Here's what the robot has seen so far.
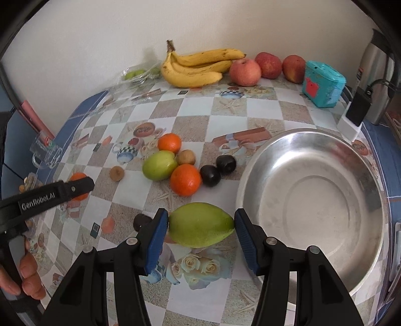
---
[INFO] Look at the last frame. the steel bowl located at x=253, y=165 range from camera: 16.5 centimetres
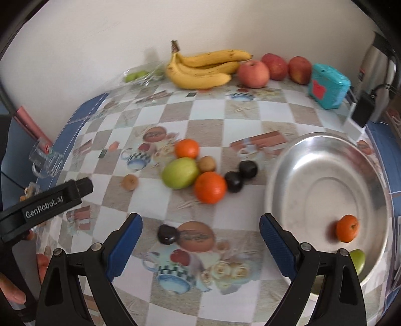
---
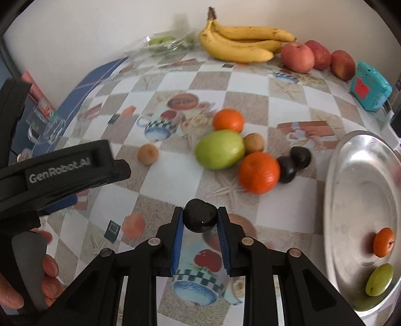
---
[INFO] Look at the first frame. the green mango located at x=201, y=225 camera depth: 10.7 centimetres
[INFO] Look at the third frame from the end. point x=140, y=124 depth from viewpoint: 29.7 centimetres
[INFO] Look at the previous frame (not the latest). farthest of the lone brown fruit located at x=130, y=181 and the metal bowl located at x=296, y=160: The lone brown fruit
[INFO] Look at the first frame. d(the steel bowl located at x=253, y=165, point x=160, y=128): 19.1 centimetres
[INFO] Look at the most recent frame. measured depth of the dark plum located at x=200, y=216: 10.8 centimetres
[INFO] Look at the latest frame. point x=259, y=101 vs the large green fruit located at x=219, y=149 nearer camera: The large green fruit located at x=219, y=149
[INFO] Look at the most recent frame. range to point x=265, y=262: 5.8 centimetres
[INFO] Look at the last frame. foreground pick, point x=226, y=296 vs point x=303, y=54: Point x=226, y=296
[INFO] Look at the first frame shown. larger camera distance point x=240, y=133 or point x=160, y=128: Point x=160, y=128
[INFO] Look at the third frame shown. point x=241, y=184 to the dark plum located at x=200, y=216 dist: 5.6 centimetres
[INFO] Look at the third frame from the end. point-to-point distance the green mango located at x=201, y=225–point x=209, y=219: 0.7 centimetres
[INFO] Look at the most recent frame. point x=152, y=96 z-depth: 26.1 centimetres
